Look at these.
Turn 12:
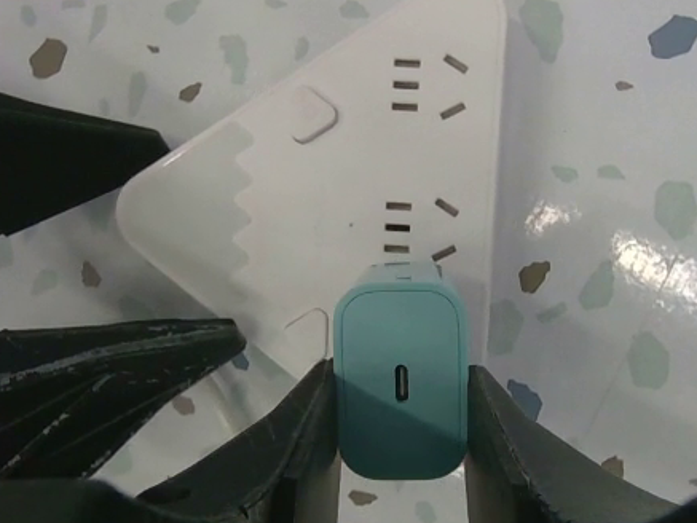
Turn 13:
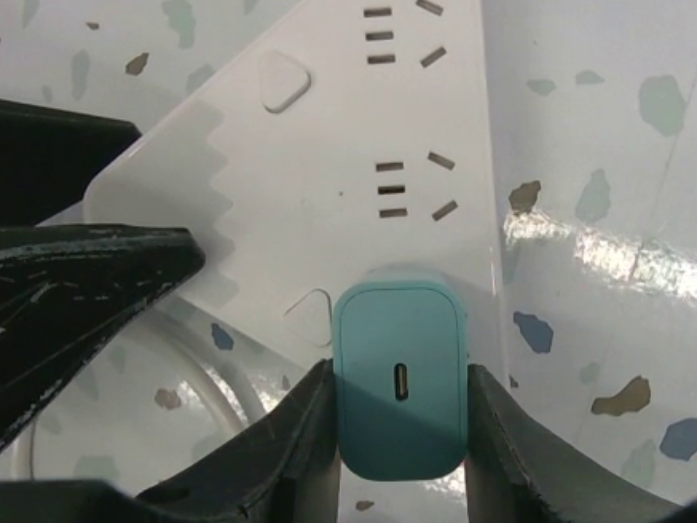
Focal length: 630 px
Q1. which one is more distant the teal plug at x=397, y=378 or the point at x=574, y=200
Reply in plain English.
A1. The point at x=574, y=200 lies farther out.

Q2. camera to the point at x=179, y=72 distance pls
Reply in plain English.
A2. It's 9.2 inches away.

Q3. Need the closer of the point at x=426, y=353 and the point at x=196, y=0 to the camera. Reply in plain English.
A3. I'd say the point at x=426, y=353.

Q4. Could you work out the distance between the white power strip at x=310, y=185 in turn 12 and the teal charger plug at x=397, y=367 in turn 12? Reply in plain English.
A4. It's about 3.1 inches.

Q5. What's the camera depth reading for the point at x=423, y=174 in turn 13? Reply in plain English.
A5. Roughly 6.7 inches.

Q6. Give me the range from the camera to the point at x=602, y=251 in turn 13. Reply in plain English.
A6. The depth is 7.5 inches.

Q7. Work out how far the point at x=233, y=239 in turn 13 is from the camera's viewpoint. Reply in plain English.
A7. Looks like 7.0 inches.

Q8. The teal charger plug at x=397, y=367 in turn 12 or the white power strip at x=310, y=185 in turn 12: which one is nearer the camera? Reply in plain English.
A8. The teal charger plug is nearer the lens.

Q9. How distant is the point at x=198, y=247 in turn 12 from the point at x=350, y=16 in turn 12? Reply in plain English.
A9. They're about 3.9 inches apart.

